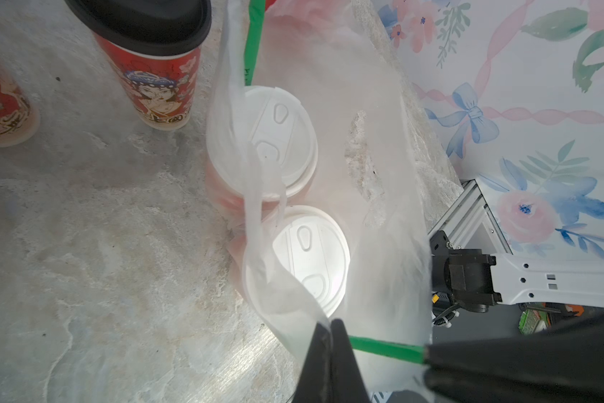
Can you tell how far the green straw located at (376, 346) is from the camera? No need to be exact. 101 mm
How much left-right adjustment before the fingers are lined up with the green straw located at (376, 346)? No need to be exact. right: 18 mm
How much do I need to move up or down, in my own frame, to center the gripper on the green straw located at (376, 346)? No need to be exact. down: 12 mm
